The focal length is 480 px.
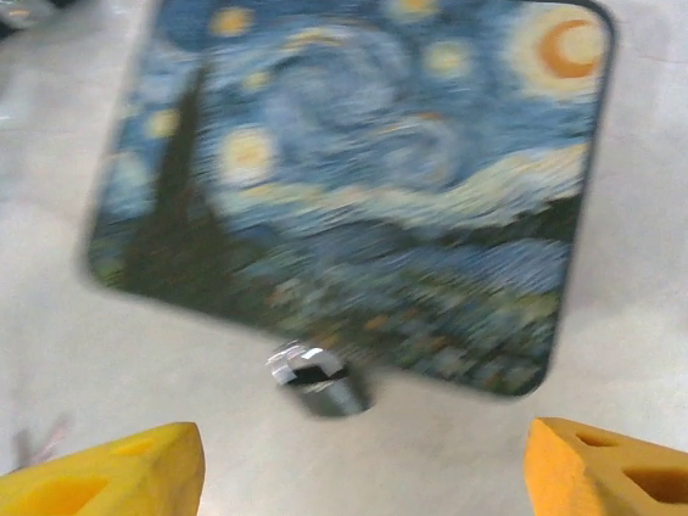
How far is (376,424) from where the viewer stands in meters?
0.219

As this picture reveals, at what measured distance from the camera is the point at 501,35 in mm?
155

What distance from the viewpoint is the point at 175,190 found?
179 mm

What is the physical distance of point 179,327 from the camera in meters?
0.255

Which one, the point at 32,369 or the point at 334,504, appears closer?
the point at 334,504

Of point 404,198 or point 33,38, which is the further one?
point 33,38

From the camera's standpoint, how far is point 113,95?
29.3 centimetres

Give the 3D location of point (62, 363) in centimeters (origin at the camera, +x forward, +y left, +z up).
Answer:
(27.1, 15.9, -6.0)

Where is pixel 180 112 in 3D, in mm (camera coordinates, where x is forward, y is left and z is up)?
(184, 62, 55)

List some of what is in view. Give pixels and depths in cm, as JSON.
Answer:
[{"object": "painted tin", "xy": [361, 180], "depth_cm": 16.0}, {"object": "padlock", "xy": [319, 380], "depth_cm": 19.9}]

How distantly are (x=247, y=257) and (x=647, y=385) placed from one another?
0.169m

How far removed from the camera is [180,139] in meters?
0.182

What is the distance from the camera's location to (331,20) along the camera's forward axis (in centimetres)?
17.2

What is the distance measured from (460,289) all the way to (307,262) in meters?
0.051

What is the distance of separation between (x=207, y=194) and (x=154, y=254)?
30mm

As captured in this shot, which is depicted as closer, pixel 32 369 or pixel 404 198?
pixel 404 198

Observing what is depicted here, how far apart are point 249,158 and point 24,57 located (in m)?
0.247

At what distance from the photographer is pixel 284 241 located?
6.45 inches
